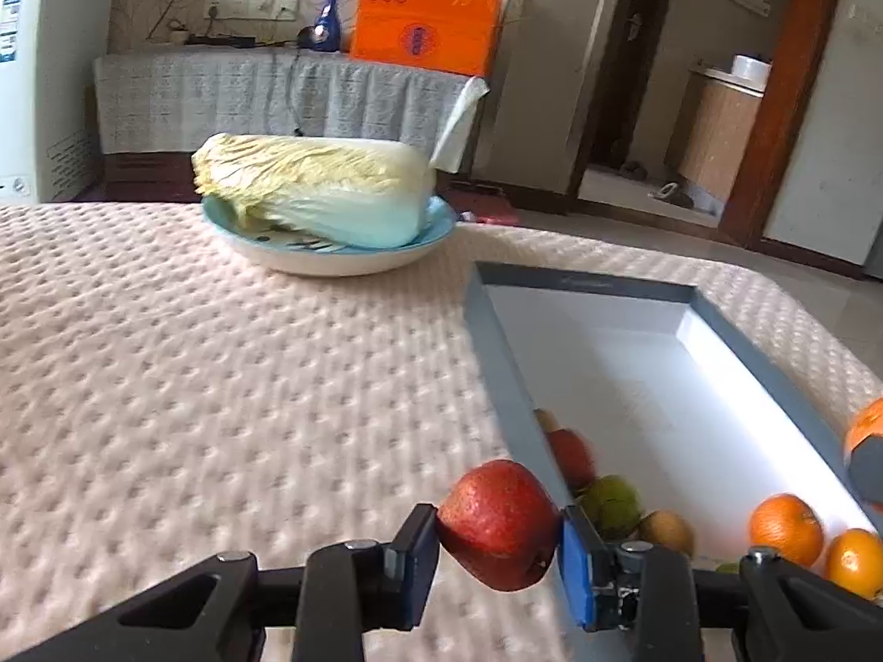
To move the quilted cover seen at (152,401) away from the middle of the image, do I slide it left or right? left
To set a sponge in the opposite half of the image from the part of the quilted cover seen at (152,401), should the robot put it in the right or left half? right
